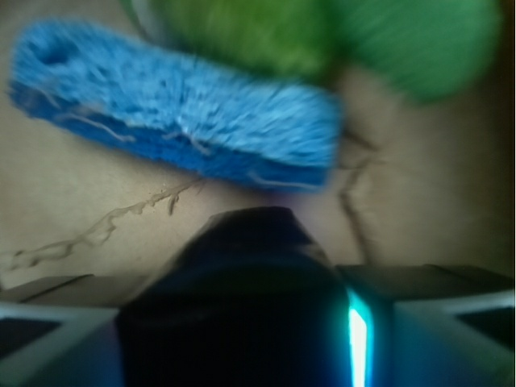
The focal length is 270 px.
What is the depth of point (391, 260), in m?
0.078
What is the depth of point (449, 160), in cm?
7.7
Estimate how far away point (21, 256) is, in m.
0.073
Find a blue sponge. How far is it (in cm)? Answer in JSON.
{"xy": [180, 109], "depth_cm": 4.8}
